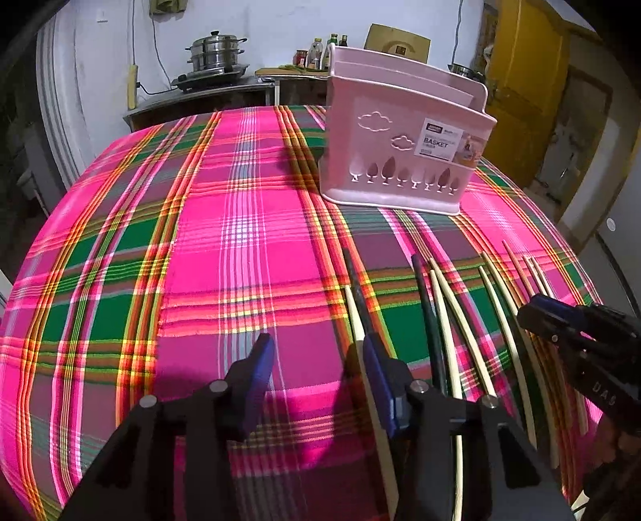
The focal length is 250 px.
How far off is the basket at <401, 148> from whoever took this picture? Answer: 17.0cm or so.
How far off is pixel <187, 209> from whoever took this picture? Answer: 19.1cm or so.
How far off is pixel <454, 117> from whoever took this picture? Answer: 14.1cm or so.
